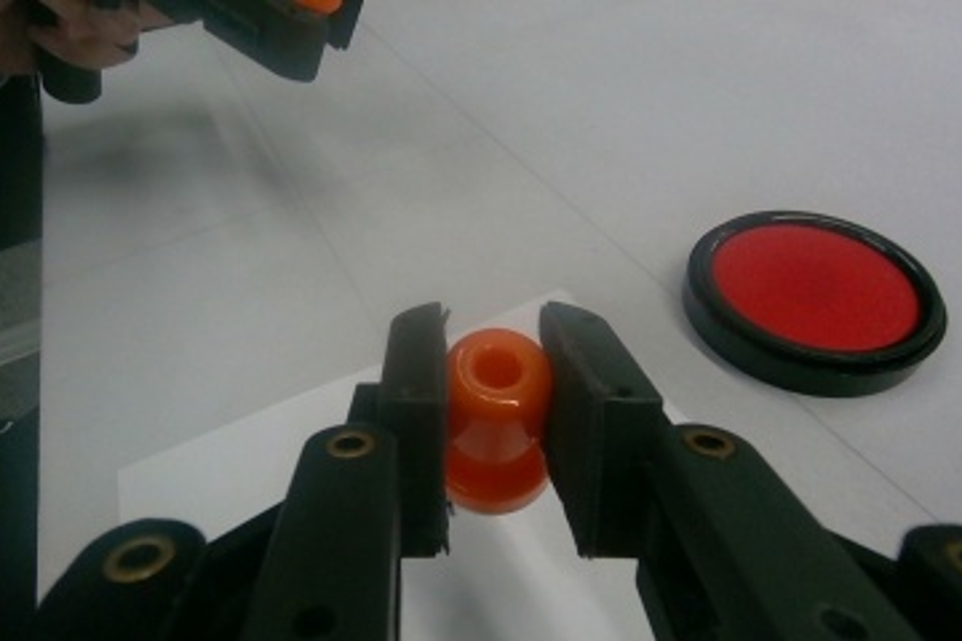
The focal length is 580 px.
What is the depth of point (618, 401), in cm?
7.2
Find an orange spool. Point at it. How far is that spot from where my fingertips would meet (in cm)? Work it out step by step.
Where the fingertips would meet: pixel (488, 353), depth: about 11.2 cm
Orange spool: pixel (501, 380), depth: about 9.2 cm
Forward = object depth - fingertip depth = 9.2 - 11.2 = -2.0 cm
Right of the fingertips: about 0.0 cm
Down from the fingertips: about 0.3 cm
Straight-line distance = sqrt(forward^2 + right^2 + down^2) = sqrt((-2.0)^2 + 0.0^2 + 0.3^2) = 2.0 cm
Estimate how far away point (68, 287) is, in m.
0.224
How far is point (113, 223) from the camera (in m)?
0.249
